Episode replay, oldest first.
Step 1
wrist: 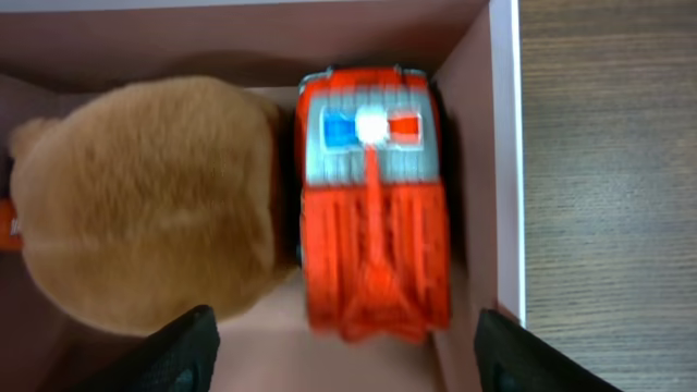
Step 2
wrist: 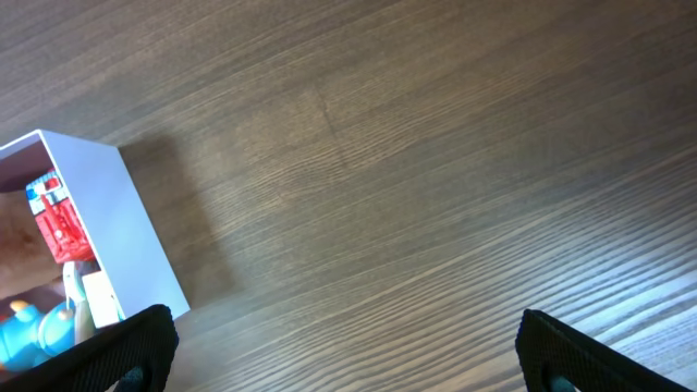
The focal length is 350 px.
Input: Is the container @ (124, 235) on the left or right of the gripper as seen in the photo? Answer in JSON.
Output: {"value": "left"}
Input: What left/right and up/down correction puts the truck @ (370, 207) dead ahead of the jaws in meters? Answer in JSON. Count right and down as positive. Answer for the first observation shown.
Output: {"right_m": 0.008, "down_m": -0.023}
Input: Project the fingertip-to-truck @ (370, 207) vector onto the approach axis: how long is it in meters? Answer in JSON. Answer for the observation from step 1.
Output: {"value_m": 0.025}
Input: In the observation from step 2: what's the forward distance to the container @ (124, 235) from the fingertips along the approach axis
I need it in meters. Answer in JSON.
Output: {"value_m": 0.203}
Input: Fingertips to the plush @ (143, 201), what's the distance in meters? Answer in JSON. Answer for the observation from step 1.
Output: {"value_m": 0.067}
